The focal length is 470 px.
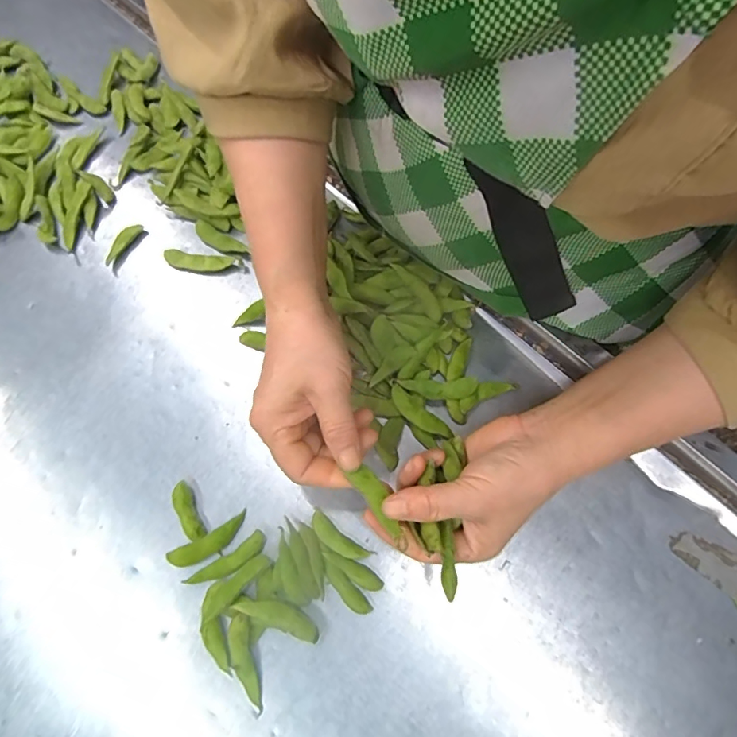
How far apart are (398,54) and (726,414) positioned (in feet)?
0.83

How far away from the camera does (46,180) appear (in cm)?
47.3

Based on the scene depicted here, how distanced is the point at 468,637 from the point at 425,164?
317mm

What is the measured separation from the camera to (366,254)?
408 mm

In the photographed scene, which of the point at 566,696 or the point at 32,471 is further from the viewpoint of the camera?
the point at 32,471

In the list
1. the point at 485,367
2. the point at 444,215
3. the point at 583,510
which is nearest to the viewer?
the point at 444,215

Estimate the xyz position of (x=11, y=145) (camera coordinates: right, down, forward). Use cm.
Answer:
(-36.1, -22.5, 49.2)

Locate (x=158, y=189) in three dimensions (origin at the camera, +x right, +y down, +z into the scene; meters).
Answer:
(-0.204, -0.174, 0.470)

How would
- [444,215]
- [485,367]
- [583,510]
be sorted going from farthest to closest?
[485,367]
[583,510]
[444,215]

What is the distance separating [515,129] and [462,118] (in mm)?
26

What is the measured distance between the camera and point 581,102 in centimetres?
16.6

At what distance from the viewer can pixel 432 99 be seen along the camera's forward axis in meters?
0.21

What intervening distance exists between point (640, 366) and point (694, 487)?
14.8 cm

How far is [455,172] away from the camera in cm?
27.8

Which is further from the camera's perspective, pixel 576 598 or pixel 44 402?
pixel 44 402

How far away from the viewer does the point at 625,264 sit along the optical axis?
0.31 meters

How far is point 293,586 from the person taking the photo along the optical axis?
1.072ft

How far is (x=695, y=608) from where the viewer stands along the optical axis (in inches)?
12.94

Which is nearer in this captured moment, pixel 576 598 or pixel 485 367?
pixel 576 598

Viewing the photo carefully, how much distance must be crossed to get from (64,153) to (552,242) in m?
0.48

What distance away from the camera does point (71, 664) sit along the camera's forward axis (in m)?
0.33

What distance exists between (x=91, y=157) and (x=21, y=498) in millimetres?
337

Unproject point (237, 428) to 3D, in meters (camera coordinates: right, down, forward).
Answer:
(-0.106, 0.049, 0.385)
